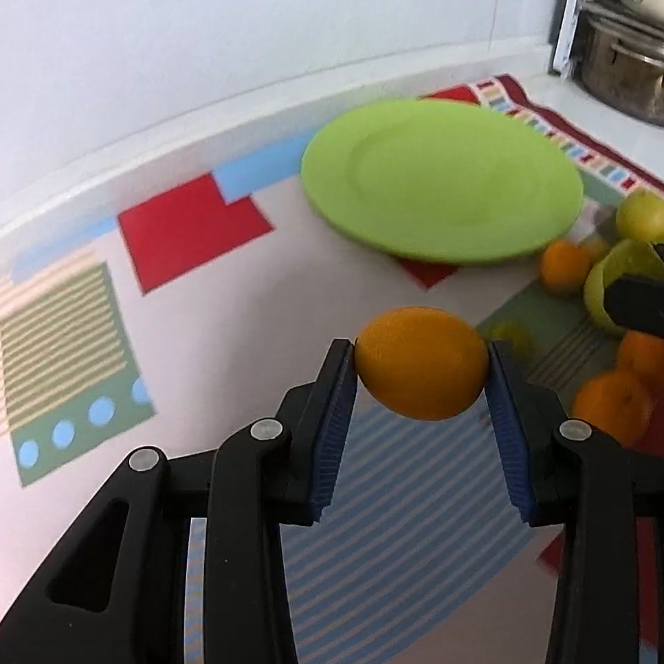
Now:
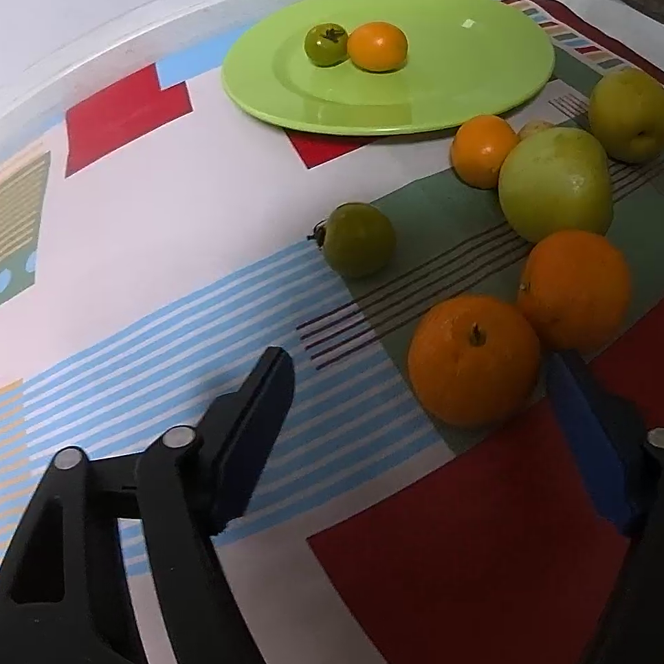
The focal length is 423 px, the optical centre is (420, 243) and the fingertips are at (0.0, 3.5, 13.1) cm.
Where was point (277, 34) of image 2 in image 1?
[339, 150]
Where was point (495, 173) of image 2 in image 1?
[581, 284]
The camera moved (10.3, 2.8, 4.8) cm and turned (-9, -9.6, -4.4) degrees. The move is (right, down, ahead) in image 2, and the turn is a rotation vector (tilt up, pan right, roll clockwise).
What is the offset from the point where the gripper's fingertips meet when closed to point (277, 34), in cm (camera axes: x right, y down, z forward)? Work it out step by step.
Match in image 1: (339, 150)
Lens distortion: too large to triangulate
Depth by eye ~ 27.5 cm
Right of the camera ~ -10.6 cm
Down from the camera ~ -15.5 cm
From the fingertips = (right, down, depth) - fingertips = (-10.6, -15.5, 27.5) - (0.0, 3.5, 13.1) = (-10.6, -19.0, 14.4) cm
Is that point where the fingertips would close? no
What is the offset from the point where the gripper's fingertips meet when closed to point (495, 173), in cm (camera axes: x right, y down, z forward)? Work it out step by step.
Match in image 1: (581, 284)
Lens distortion: small
With the camera's turn undone = (581, 284) rotated by (9, 9.6, 4.4) degrees = (666, 234)
Shift in x = 666 - 495 = 171 px
Pixels from centre = 666 - 420 = 246 px
Depth = (focal length * move right - pixels from centre * move ahead) / shift = (423 * 10.3 - 246 * 4.8) / 171 = (4356.9 - 1180.8) / 171 = 3176.1 / 171 = 18.6 cm
Right of the camera = (x - centre x) * depth / focal length = (495 - 420) * 18.6 / 423 = 3.3 cm
Down from the camera = (y - centre y) * depth / focal length = (173 - 243) * 18.6 / 423 = -3.1 cm
From the fingertips = (right, down, depth) - fingertips = (3.3, -3.1, 18.6) - (0.0, 3.5, 13.1) = (3.3, -6.6, 5.5) cm
Is that point where the fingertips would close? no
